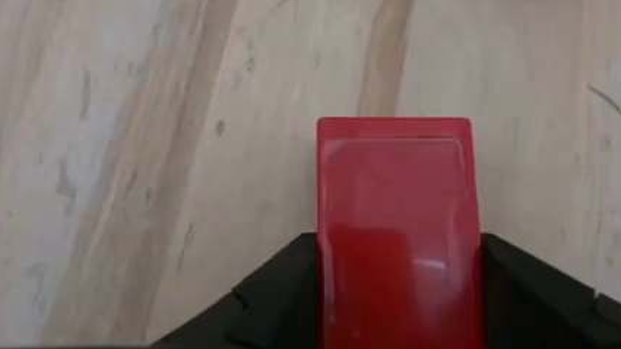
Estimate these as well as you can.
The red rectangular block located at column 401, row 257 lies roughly 1.4 cm from the fingertips.
